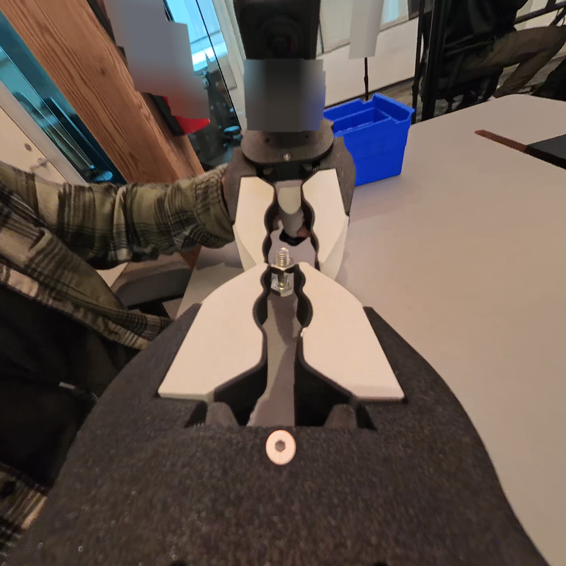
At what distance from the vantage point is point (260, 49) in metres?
0.137

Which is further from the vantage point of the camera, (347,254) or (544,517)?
(347,254)

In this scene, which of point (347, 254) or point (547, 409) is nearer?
point (547, 409)

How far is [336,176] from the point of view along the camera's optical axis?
6.85 inches

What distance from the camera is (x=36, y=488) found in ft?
0.749

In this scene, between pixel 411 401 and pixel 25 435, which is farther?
pixel 25 435

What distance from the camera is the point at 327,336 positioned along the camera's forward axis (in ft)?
0.266

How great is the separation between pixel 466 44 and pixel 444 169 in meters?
2.006

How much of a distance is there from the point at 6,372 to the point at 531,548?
1.209 ft

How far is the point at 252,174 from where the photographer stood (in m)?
0.182

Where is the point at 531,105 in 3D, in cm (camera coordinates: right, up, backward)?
(53.2, 38.1, -50.8)

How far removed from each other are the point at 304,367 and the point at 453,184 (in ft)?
1.488

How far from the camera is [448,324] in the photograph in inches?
8.98

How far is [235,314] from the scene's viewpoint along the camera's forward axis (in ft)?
0.294

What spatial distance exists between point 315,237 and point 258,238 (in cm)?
3.9

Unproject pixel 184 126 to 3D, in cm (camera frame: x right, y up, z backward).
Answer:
(-27.0, 42.7, -64.8)

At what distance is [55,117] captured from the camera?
277.8cm

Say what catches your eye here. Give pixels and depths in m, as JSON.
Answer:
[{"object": "nut", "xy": [281, 269], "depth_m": 0.136}, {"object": "grey table", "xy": [459, 275], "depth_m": 0.263}]
